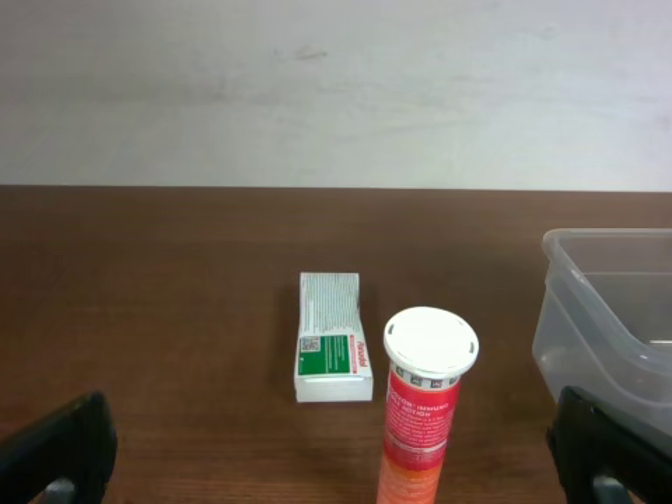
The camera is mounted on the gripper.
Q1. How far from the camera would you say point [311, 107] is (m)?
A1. 0.572

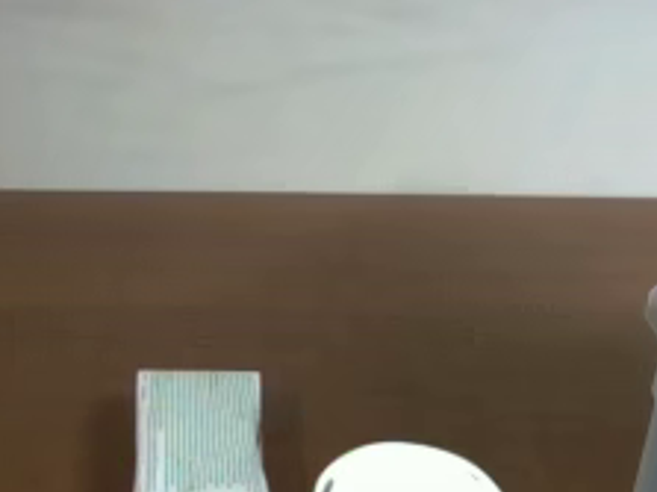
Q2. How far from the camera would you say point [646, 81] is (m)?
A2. 0.625

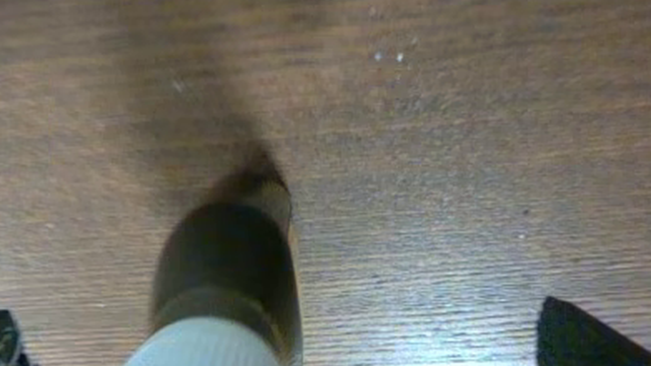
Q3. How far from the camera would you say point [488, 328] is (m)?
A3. 0.194

